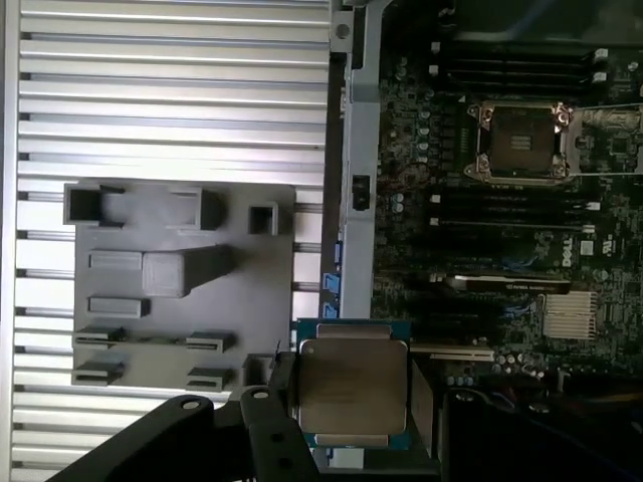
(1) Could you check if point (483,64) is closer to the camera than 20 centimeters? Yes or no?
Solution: No
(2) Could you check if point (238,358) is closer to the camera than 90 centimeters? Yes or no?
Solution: Yes
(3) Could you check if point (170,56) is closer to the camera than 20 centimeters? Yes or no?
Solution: No
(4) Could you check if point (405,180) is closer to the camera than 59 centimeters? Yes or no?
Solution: Yes
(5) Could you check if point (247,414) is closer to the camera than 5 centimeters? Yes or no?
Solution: No
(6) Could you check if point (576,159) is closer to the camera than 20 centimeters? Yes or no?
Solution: No
